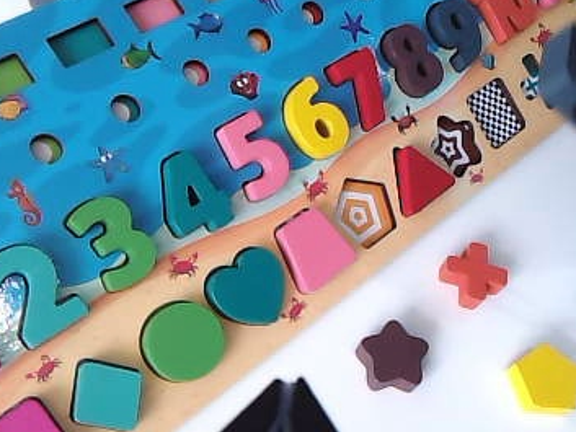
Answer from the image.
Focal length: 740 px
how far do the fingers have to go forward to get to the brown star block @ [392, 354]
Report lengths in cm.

18.3 centimetres in the pointing direction.

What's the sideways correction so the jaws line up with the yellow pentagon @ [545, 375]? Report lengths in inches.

Best guess: 4.2 inches right.

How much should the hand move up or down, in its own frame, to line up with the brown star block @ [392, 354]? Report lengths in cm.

Go 10.9 centimetres down.

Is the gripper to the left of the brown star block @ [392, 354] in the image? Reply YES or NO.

YES.

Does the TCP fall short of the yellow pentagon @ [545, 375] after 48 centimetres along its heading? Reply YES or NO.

NO.

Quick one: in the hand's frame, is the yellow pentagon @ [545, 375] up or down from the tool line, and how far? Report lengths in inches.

It's 5.1 inches down in the gripper's frame.

